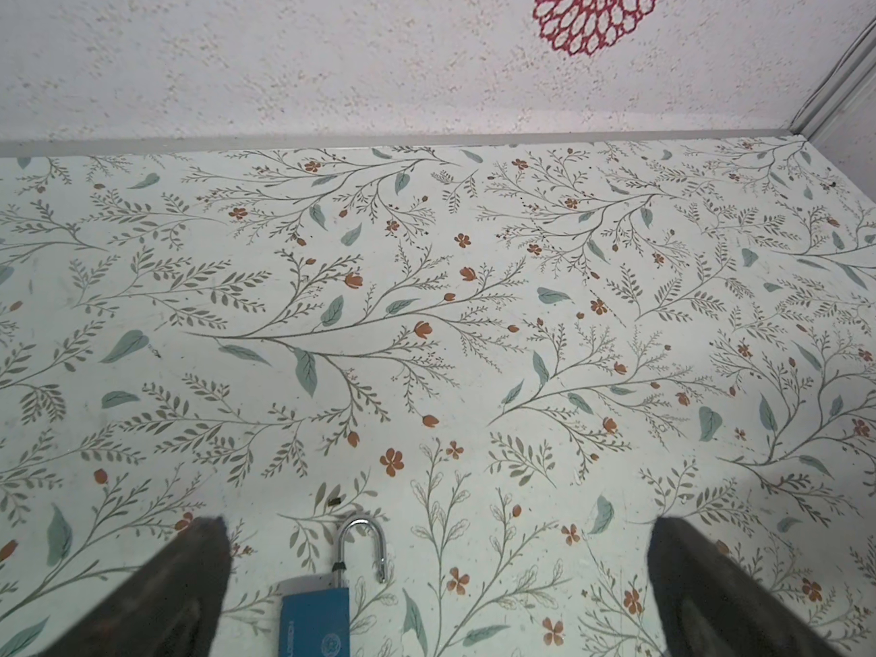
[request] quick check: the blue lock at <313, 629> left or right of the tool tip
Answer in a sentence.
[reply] To bring the tool in line with the blue lock at <313, 629>, nudge it left.
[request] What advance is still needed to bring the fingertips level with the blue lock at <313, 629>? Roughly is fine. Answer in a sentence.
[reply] Along the gripper's pointing direction, the blue lock at <313, 629> lies ahead of the fingertips by 8 centimeters.
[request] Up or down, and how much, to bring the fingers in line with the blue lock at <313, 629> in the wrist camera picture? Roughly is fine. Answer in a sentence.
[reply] In the gripper frame, the vertical correction needed to align with the blue lock at <313, 629> is 18 centimeters down.
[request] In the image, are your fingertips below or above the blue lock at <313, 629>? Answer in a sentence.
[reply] The fingertips appear above the blue lock at <313, 629> in the image.
